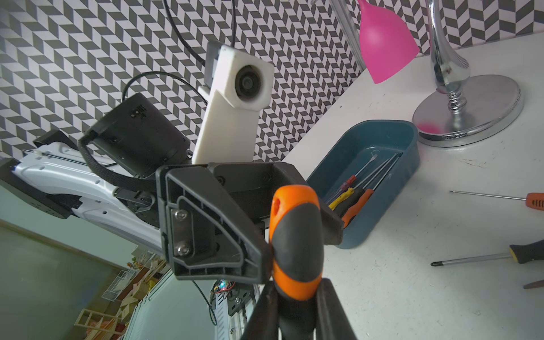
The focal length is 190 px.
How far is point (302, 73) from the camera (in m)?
0.629
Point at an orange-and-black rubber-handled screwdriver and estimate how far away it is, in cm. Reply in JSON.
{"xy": [295, 233], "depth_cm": 7.2}
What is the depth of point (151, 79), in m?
0.501
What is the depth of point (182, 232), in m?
0.116
